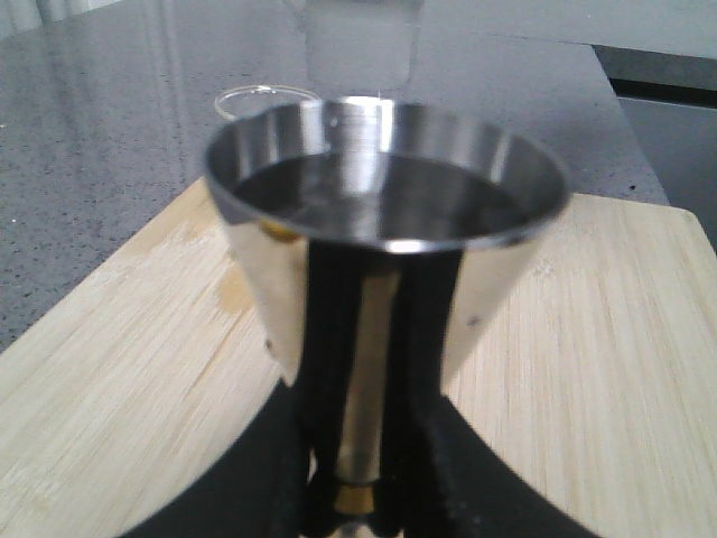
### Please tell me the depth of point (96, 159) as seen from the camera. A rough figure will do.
Roughly 37 cm.

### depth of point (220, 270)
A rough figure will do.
Around 25 cm.

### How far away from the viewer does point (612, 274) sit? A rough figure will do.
About 26 cm.

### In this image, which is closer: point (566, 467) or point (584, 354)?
That's point (566, 467).

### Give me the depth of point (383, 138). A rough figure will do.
Maybe 11 cm.

